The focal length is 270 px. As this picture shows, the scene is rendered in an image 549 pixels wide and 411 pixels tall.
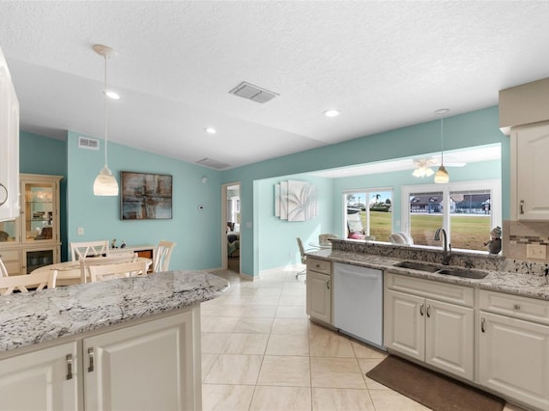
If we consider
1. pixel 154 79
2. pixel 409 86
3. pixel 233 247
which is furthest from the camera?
pixel 233 247

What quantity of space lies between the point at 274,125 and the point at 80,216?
379 cm

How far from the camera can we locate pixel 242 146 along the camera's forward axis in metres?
4.44

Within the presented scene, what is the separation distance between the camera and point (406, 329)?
94.1 inches

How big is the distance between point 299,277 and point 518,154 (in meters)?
4.34

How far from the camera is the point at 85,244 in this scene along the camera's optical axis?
4183mm

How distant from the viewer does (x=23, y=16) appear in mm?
1832

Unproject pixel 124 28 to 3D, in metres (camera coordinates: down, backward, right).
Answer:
(-1.17, -1.83, -0.99)

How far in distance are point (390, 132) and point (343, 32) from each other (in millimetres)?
1837

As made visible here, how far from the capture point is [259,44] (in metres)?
1.81

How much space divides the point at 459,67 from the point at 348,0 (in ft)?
3.36

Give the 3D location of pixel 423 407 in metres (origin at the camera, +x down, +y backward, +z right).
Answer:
(1.49, -1.92, 1.10)

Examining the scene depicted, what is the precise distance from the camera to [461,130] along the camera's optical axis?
8.40ft

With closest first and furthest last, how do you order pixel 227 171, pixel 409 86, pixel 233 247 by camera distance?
pixel 409 86
pixel 227 171
pixel 233 247

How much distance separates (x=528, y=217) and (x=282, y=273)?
15.1ft

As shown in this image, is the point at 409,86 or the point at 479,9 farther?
the point at 409,86

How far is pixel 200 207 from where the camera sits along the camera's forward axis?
6.06 meters

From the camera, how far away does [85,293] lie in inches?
54.9

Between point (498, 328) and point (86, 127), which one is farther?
point (86, 127)

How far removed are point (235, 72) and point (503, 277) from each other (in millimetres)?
2753

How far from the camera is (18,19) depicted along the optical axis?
6.12ft

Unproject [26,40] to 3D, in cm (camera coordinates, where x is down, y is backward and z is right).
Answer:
(-123, -210, -184)

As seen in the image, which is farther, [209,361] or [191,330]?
[209,361]
